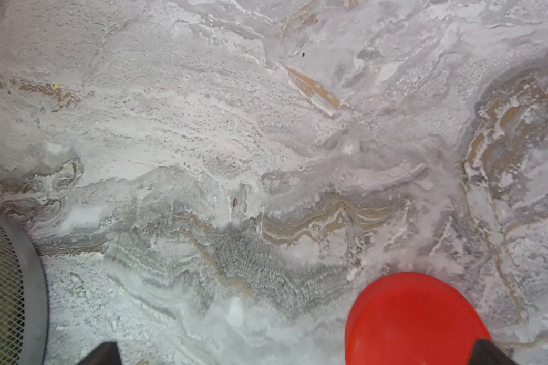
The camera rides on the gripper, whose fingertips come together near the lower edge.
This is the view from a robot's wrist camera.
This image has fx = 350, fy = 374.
- How far ahead of the fingertips is the red lid seen at (412, 329), measured along the gripper's pointing direction?
- ~49mm
- distance left right from fingers to the red lid seen at (412, 329)?
- 55mm to the right
